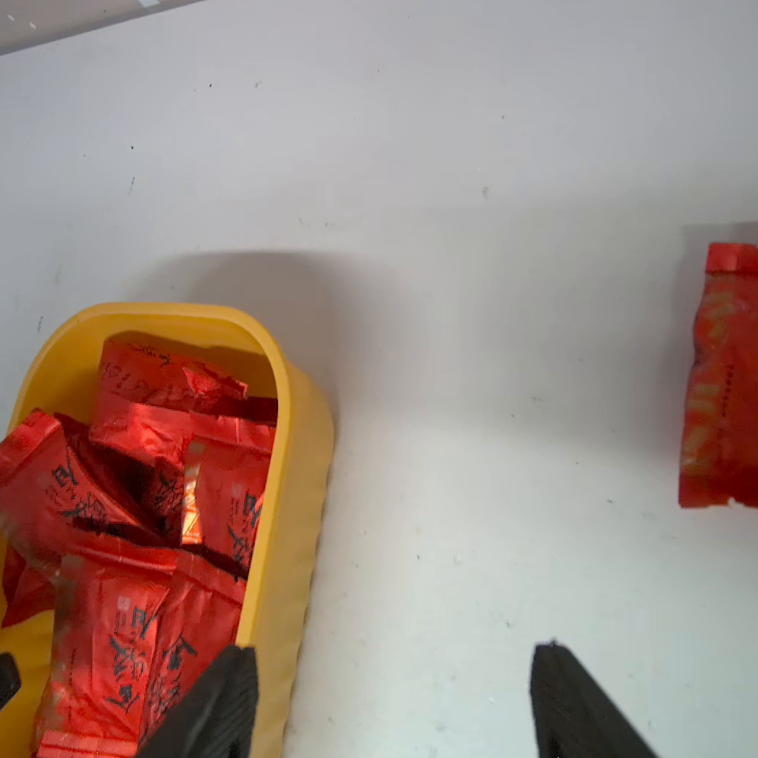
What's the approach distance from the fingertips to the box at (300,485)?

The box at (300,485) lies ahead of the gripper tips, along the gripper axis, by 0.108m.

The box at (300,485), left or right of the fingertips, and how much?

To be in line with the box at (300,485), the fingertips should slide 0.038m to the left.

